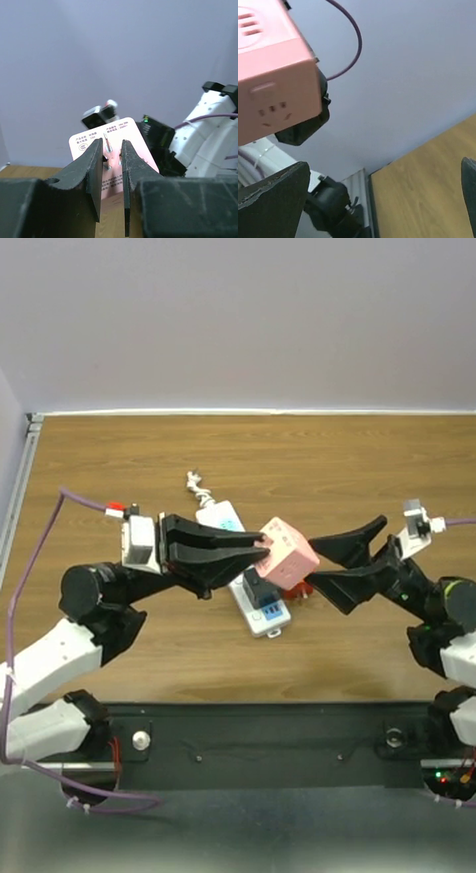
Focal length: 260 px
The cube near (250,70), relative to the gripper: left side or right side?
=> left
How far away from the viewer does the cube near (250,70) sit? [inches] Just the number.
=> 5.1
